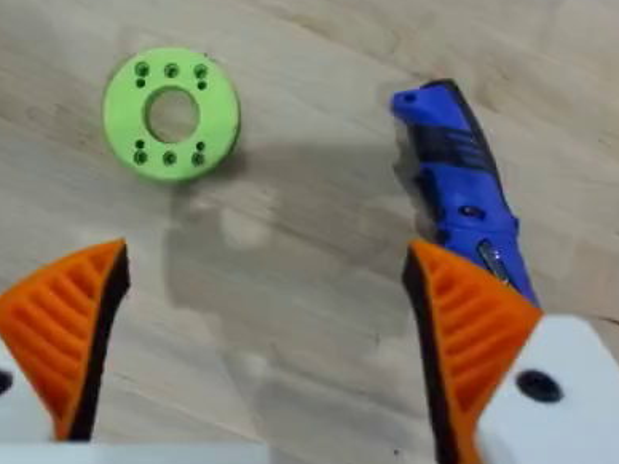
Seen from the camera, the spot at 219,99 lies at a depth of 372 millimetres.
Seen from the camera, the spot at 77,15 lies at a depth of 371 millimetres.
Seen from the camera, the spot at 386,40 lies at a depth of 406 millimetres.
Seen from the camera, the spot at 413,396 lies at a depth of 440 millimetres.
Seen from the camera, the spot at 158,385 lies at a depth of 409 millimetres.
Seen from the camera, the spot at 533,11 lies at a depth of 420 millimetres.
